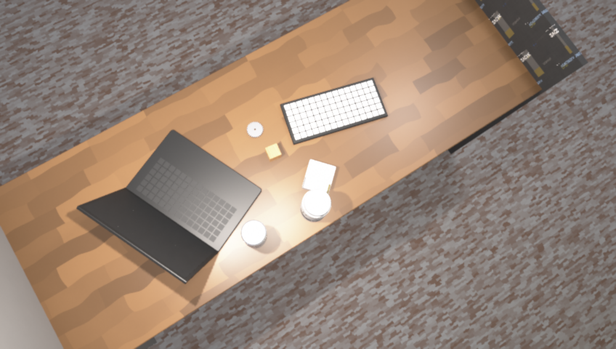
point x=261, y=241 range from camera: 3.7 feet
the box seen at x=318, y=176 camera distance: 4.2 feet
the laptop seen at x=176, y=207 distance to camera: 4.1 feet
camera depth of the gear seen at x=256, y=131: 4.3 feet
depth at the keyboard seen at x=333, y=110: 4.4 feet
